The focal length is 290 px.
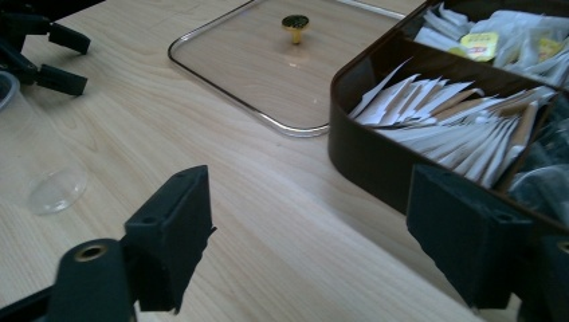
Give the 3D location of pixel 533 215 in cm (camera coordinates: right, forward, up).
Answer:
(11.1, 12.9, -2.4)

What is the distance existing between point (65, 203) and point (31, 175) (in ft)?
0.13

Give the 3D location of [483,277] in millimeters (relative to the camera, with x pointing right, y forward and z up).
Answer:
(48, 69, -28)

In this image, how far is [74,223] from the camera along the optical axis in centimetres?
22.3

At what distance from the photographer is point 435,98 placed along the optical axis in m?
0.23

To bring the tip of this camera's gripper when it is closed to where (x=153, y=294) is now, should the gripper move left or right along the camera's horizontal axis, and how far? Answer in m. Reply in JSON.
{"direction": "left", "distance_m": 0.040}

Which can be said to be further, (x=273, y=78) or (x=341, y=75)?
(x=273, y=78)

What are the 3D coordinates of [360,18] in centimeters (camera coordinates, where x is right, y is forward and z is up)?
(10.2, 38.8, 19.1)

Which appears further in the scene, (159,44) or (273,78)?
(159,44)

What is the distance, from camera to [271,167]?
0.24 metres

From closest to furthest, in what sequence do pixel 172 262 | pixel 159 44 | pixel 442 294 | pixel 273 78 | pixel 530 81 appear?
1. pixel 172 262
2. pixel 442 294
3. pixel 530 81
4. pixel 273 78
5. pixel 159 44

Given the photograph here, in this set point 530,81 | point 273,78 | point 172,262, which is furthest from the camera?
point 273,78

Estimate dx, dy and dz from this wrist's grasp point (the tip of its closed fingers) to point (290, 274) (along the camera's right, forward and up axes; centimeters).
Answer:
(-0.5, 7.5, -6.7)

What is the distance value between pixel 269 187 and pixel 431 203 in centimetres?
15.4

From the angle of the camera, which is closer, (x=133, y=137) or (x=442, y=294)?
(x=442, y=294)

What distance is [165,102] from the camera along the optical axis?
308 millimetres

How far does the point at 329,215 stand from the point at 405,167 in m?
0.07

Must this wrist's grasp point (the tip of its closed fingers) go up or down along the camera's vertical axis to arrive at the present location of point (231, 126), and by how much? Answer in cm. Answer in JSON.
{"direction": "up", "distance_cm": 3.9}

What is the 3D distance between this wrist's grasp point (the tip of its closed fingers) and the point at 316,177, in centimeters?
12.2

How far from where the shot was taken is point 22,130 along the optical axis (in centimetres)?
18.1

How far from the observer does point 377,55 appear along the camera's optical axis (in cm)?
23.9

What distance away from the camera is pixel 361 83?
233 mm

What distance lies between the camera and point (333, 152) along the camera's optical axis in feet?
0.75

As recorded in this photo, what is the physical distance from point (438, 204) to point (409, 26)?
232mm

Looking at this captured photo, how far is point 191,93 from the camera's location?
314 millimetres

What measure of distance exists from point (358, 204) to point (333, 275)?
0.06 metres

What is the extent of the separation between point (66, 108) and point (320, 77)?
27.8cm
